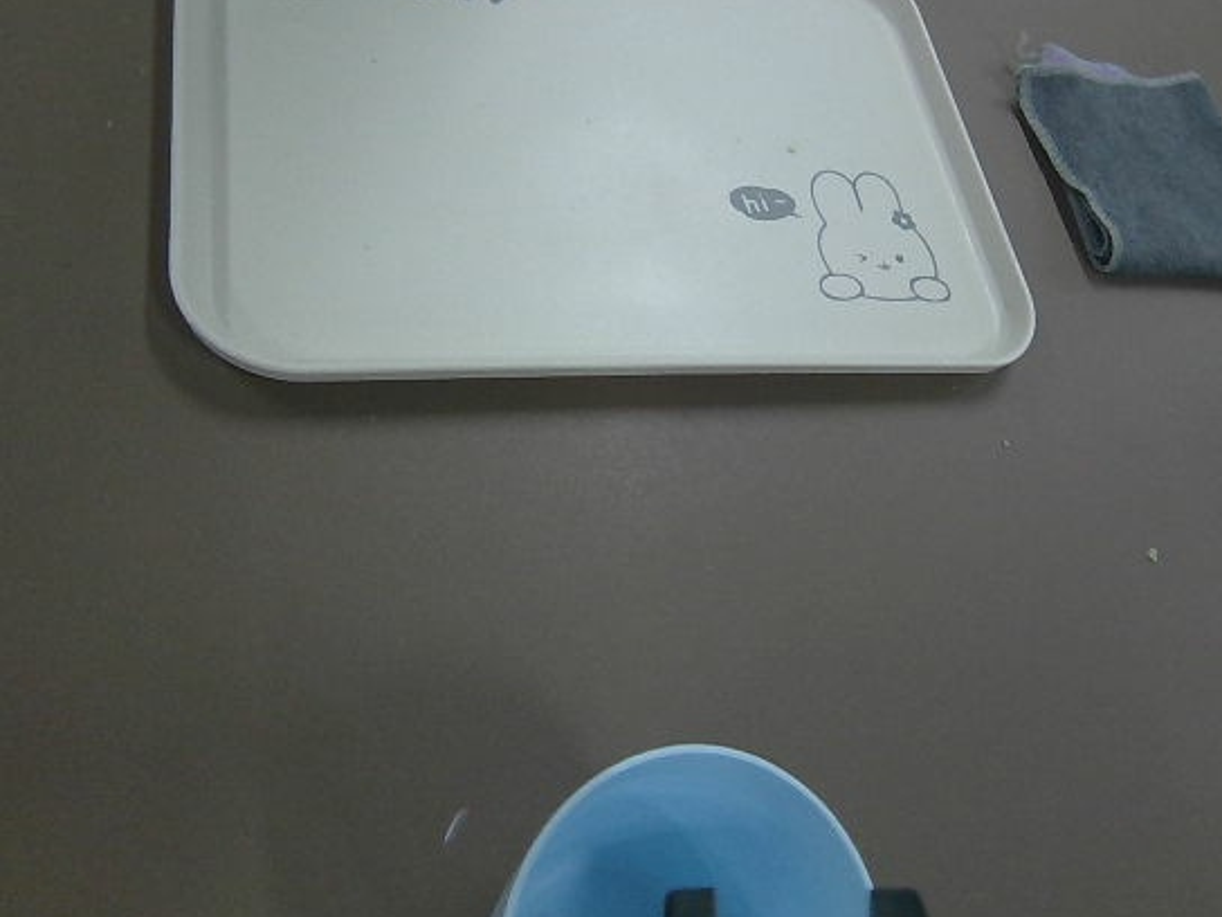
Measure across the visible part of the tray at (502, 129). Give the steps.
True size ~ 31.1 cm
Edges: (174, 113), (958, 113)
Size in the image = 958 - 174 = 784 px
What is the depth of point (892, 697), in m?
0.33
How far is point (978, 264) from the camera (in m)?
0.43
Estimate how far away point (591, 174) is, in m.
0.38
